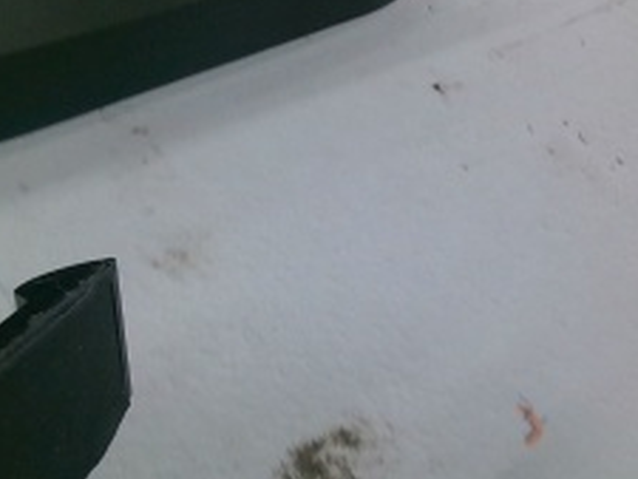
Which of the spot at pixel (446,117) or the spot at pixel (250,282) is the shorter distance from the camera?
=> the spot at pixel (250,282)
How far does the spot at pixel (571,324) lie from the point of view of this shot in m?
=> about 0.181 m
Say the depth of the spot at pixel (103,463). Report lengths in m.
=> about 0.144 m
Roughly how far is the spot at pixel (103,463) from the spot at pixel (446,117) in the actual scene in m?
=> about 0.166 m
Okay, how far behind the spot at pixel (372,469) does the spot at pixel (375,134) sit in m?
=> about 0.074 m
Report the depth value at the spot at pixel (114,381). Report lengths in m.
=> about 0.089 m
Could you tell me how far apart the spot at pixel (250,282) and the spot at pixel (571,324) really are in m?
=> about 0.096 m
